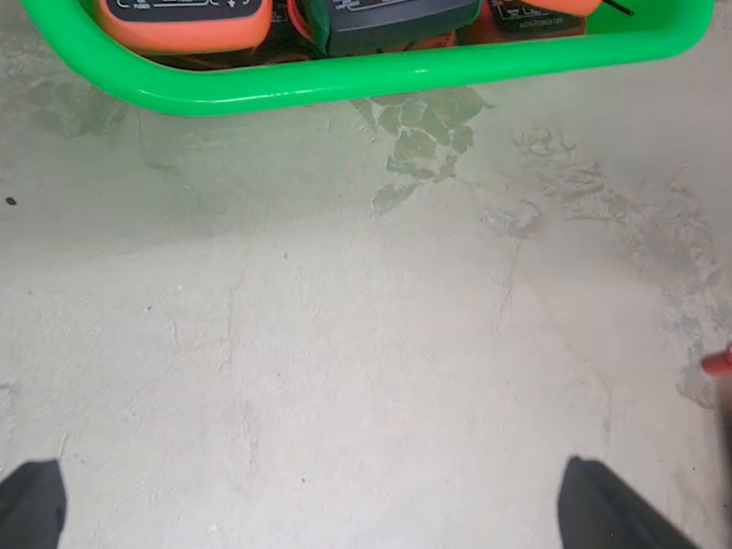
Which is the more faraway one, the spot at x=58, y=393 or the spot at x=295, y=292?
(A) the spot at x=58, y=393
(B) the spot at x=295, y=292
(B)
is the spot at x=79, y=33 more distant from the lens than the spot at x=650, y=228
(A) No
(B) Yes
(A)
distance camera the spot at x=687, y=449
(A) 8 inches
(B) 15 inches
(B)
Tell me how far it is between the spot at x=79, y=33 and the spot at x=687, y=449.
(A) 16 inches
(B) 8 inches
(A)
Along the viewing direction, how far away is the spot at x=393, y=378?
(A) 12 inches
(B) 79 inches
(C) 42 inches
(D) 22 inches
(A)
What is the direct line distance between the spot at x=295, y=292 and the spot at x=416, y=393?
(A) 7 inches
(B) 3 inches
(B)
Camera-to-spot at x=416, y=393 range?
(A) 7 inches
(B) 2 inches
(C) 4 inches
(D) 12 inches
(D)
